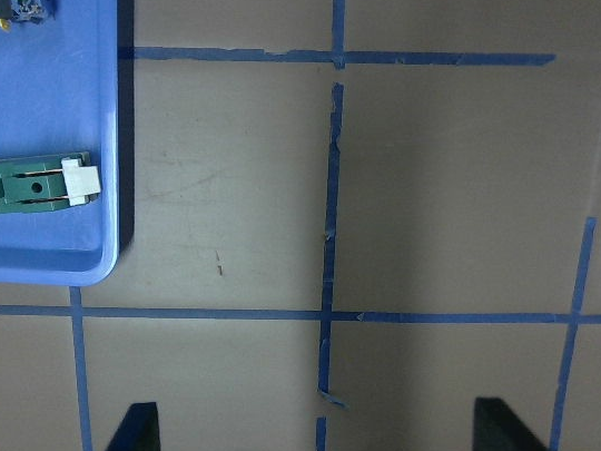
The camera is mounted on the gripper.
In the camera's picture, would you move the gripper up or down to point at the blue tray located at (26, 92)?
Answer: Up.
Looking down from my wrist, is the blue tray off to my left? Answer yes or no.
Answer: Yes.
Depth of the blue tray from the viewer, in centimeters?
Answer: ~44.7cm.
